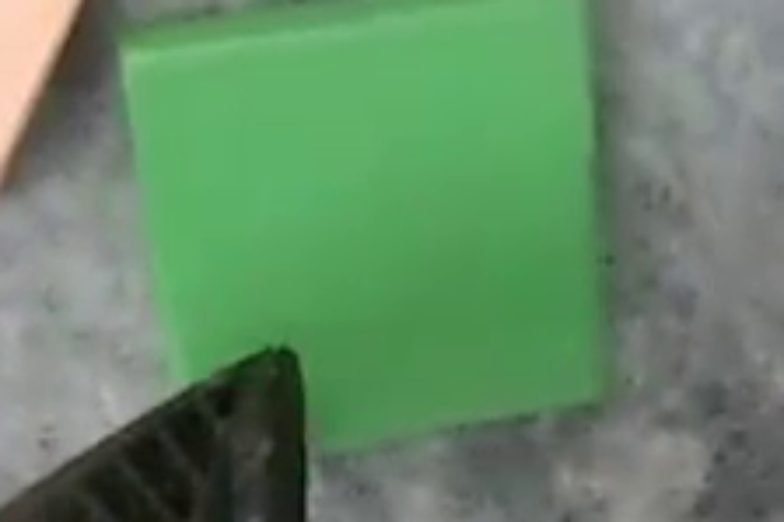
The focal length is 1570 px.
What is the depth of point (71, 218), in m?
0.129
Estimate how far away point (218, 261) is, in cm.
12.1
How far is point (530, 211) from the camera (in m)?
0.124
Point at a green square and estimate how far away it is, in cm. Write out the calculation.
Pixel: (369, 190)
Edges: (149, 251), (602, 182)
Size in the image = √((602 - 149)² + (251 - 182)²) = 458 px
True size ≈ 3.6 cm
Depth = focal length × true size / size in the image = 1570 × 3.6 / 458 = 12.3 cm
